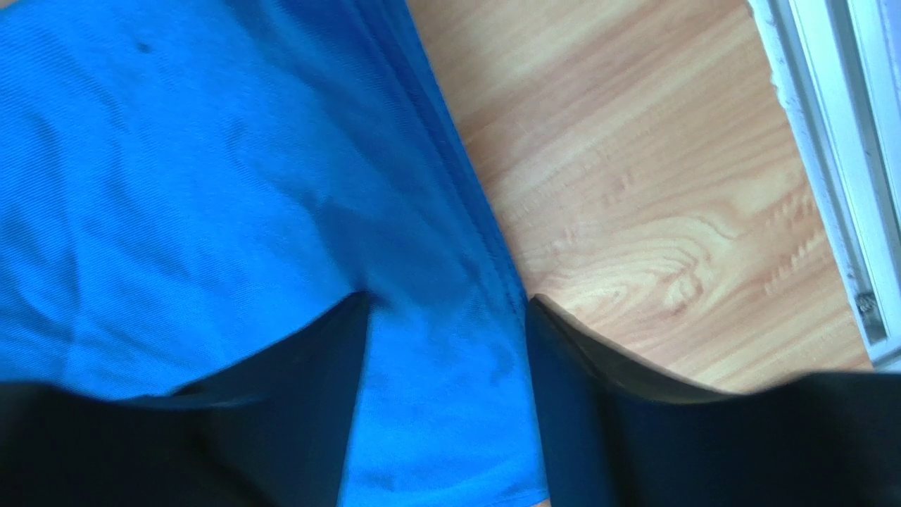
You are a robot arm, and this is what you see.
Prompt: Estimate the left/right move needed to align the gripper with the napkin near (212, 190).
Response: Looks like 0.066 meters left.

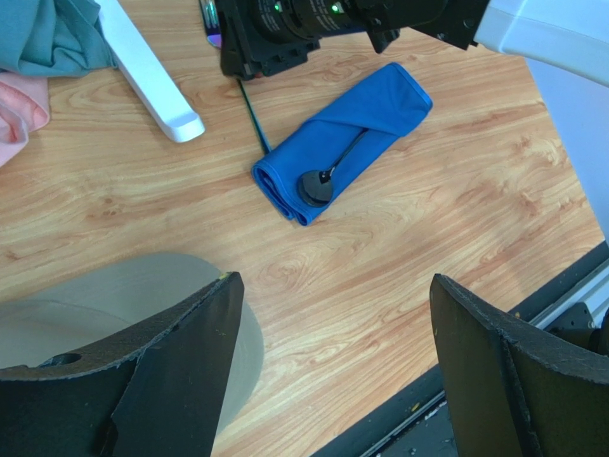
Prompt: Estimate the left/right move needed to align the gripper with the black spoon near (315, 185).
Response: Looks like 0.025 meters left.

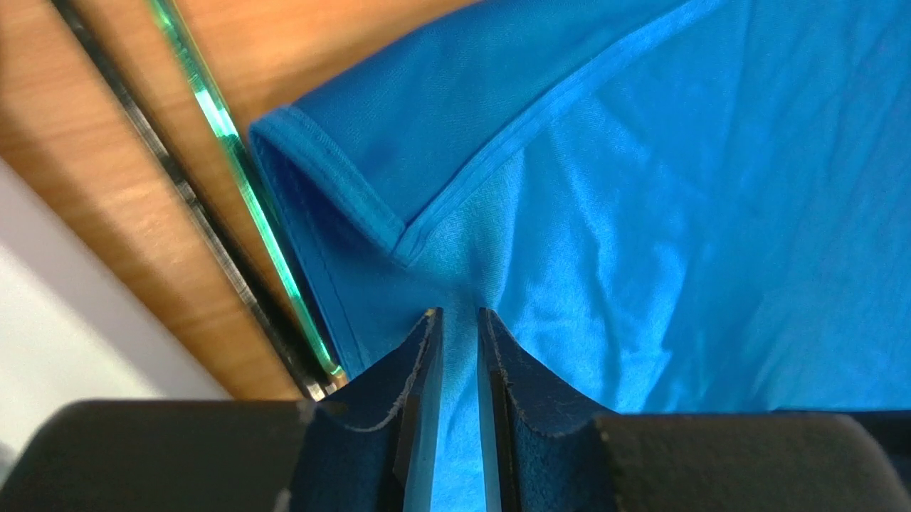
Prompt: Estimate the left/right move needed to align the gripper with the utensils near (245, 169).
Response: Looks like 0.054 meters left.

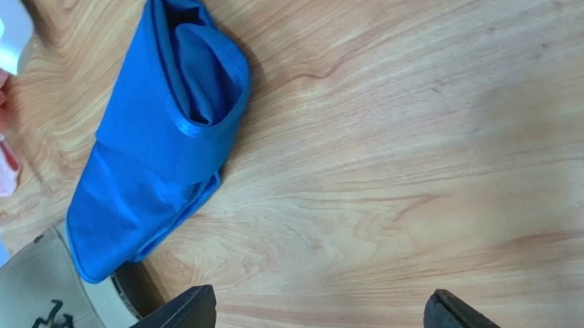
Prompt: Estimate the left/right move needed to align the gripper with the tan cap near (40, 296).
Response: Looks like 0.260 meters left.

